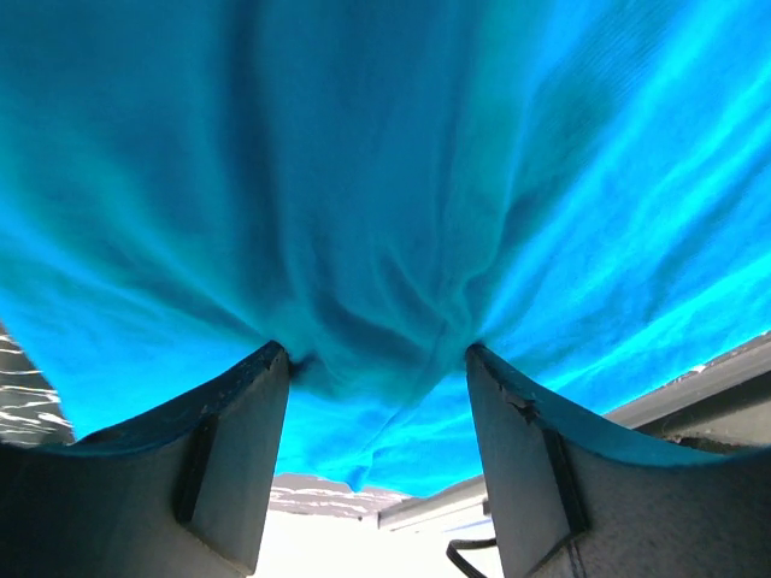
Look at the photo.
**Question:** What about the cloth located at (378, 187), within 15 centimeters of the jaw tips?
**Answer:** yep

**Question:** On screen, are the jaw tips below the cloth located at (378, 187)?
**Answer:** yep

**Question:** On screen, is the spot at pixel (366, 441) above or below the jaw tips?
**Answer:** below

